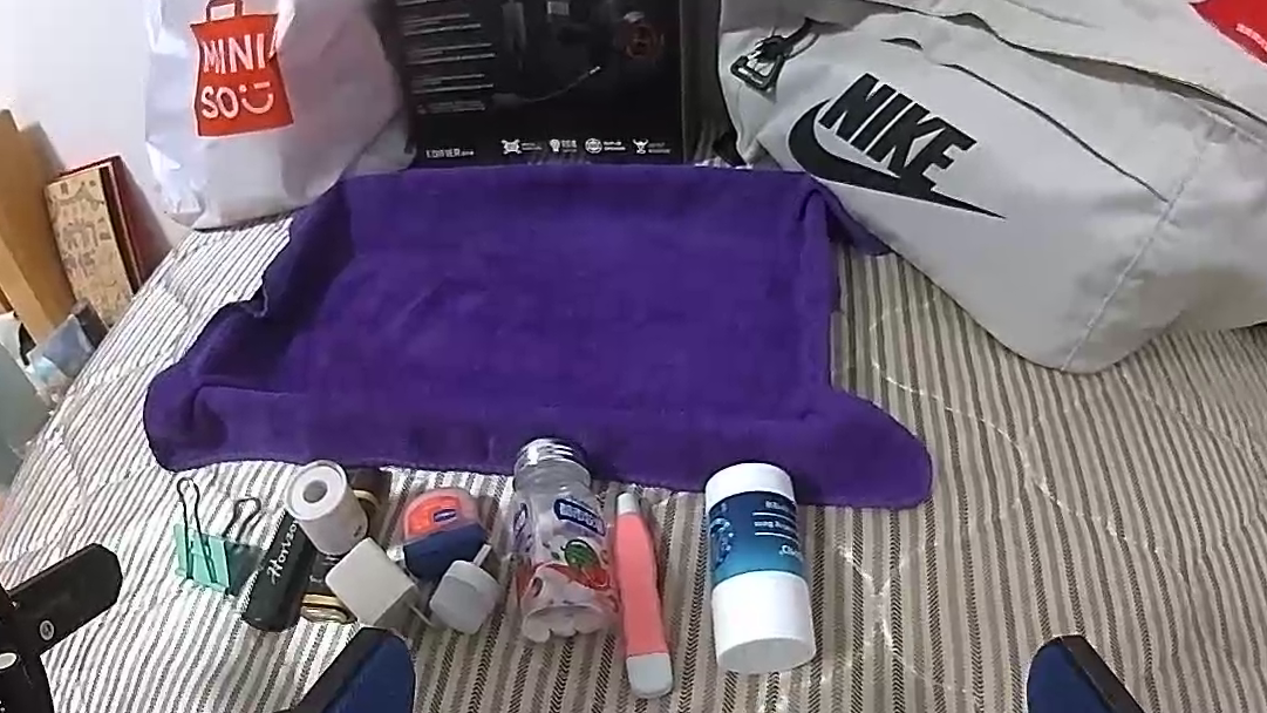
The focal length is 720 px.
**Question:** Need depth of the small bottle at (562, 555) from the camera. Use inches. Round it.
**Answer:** 10 inches

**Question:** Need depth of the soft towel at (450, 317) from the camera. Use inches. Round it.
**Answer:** 15 inches

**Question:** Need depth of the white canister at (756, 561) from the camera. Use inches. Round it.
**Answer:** 10 inches

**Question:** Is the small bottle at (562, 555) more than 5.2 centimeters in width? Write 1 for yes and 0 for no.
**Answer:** 0

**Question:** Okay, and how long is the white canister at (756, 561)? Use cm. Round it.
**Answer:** 8 centimeters

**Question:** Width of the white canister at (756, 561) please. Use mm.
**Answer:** 34 millimeters

